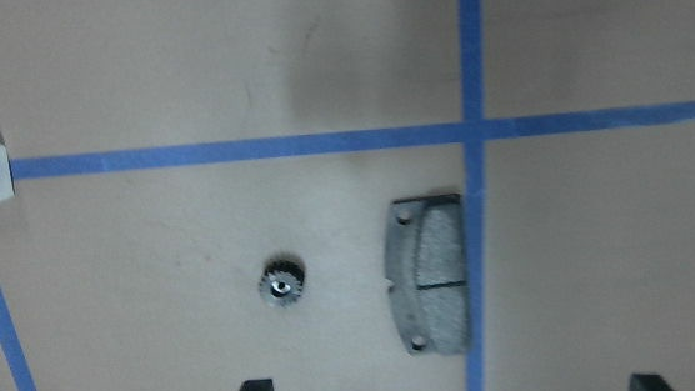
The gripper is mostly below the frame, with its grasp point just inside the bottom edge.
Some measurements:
- Question for the scene: gripper goes 110 mm ahead in its facing direction — is the little bearing gear at (281, 279) still beyond it?
Options: No | Yes
- Yes
- how much to nudge the hand left or right for the little bearing gear at (281, 279)
Options: left: 77 mm | right: 77 mm
- left: 77 mm
